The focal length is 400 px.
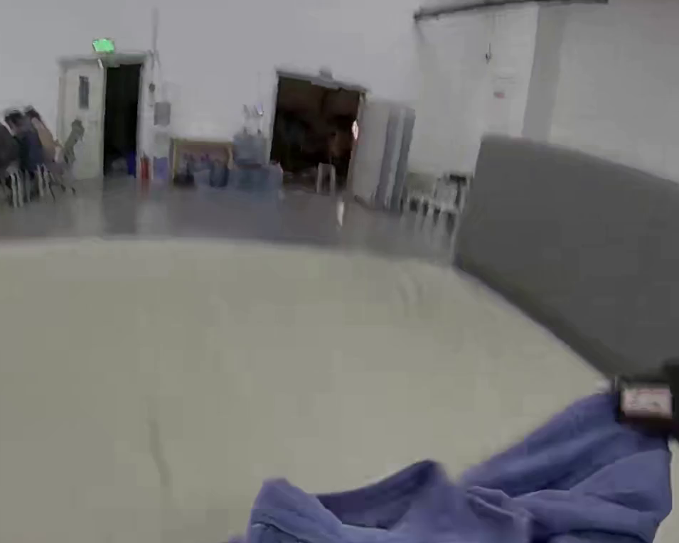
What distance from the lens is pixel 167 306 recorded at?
2.273 ft

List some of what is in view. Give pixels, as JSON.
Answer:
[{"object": "cloth", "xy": [418, 535]}]

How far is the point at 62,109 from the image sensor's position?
5306 mm

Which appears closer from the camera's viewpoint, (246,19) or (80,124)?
(80,124)

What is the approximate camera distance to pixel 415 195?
6429 millimetres

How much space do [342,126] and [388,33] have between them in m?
2.057

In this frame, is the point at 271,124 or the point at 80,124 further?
the point at 271,124

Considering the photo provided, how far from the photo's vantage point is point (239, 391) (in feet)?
1.632

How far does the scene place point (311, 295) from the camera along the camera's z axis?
888 mm

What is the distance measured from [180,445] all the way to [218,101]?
6.867 metres

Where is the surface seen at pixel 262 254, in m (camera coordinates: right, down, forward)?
(-0.211, -0.049, 1.122)

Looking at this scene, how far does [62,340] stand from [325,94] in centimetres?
746.1

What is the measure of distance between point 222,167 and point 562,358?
5.971 m

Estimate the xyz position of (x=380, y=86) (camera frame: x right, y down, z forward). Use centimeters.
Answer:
(87.7, -347.0, 725.2)

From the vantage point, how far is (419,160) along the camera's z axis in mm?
8020

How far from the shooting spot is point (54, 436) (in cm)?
33.5

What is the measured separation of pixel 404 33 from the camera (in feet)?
23.169
